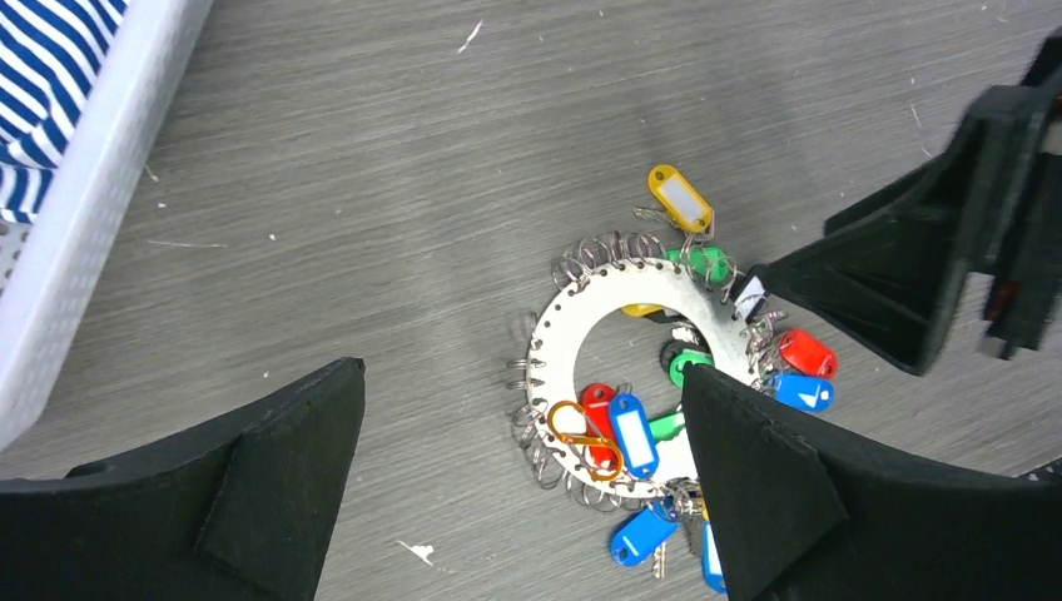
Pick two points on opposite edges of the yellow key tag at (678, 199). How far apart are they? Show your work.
Real size: about 5.0 cm
Opposite edges: (651, 169), (706, 229)
Size in pixels = sqrt((706 - 651)^2 + (229 - 169)^2) = 81 px
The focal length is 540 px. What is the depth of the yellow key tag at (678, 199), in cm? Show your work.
Depth = focal length * real size / size in pixels = 540 * 5.0 / 81 = 33.3 cm
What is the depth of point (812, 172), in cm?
35.5
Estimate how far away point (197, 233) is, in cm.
27.9
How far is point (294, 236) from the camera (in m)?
0.289
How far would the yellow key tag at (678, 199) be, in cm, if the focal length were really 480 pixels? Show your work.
Depth = focal length * real size / size in pixels = 480 * 5.0 / 81 = 29.6 cm
